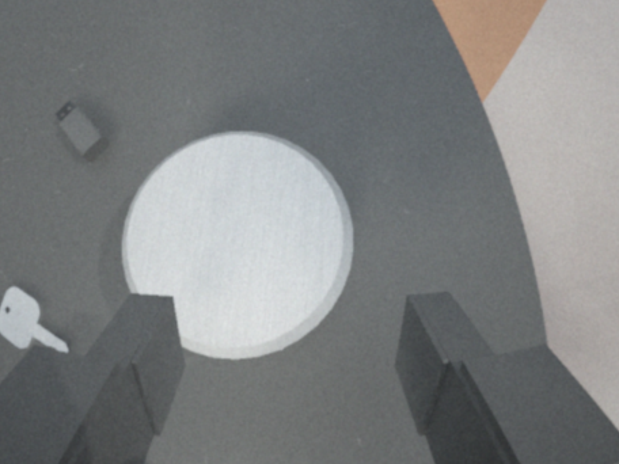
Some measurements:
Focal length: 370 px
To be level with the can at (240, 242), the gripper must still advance 0.037 m.
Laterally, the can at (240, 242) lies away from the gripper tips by 0.017 m left.
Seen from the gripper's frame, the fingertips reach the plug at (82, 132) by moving 0.109 m left, 0.045 m up and 0.096 m forward.
